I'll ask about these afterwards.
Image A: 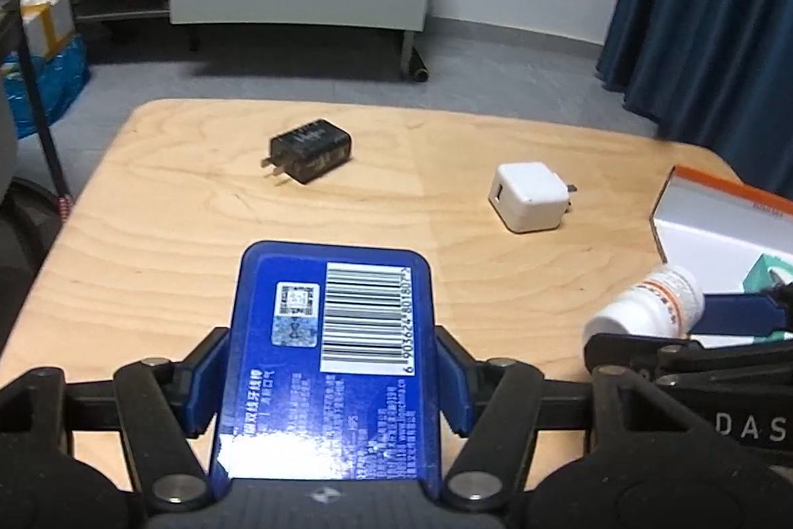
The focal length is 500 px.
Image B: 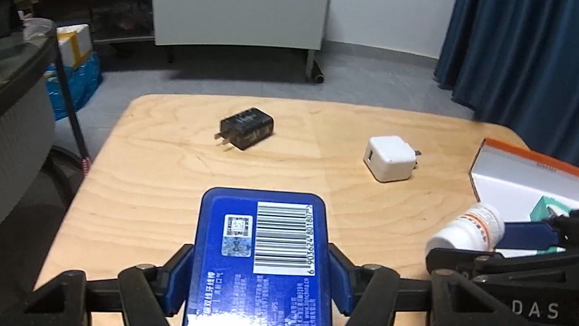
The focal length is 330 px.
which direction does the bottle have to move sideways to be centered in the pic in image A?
left
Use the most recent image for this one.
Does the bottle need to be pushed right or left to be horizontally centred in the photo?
left
